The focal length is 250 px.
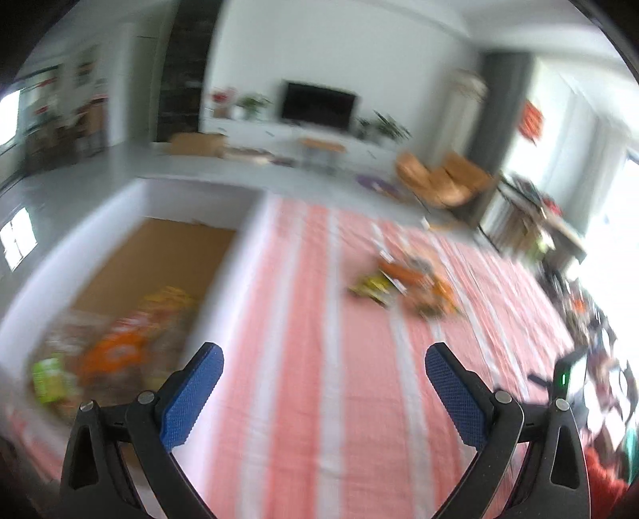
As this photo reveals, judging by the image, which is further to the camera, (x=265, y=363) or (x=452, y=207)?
(x=452, y=207)

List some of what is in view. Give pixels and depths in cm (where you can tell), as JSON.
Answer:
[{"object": "pink striped cloth", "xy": [304, 359], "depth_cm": 30.2}, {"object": "white-walled box", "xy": [236, 256]}, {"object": "TV stand", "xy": [316, 136], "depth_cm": 247.1}]

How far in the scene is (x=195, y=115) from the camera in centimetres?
227.3

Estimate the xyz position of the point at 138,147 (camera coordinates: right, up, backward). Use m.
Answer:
(-2.657, 1.830, -2.444)

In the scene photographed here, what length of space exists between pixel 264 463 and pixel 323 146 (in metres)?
2.703

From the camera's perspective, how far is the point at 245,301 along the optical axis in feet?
1.149

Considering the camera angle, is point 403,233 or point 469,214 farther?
point 469,214

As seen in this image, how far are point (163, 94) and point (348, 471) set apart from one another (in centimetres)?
375.1

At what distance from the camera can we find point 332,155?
2590 mm

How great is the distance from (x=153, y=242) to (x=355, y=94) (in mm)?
2866

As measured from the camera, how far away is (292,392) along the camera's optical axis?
0.868 ft

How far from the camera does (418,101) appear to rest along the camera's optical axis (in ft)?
7.451

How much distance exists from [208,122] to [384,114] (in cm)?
213.3

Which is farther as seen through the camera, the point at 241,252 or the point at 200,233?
the point at 200,233

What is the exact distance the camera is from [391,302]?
42.2 cm

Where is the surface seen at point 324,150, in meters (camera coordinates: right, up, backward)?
(0.016, 1.413, -2.552)

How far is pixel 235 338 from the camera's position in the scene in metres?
0.299

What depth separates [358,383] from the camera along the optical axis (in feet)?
0.953
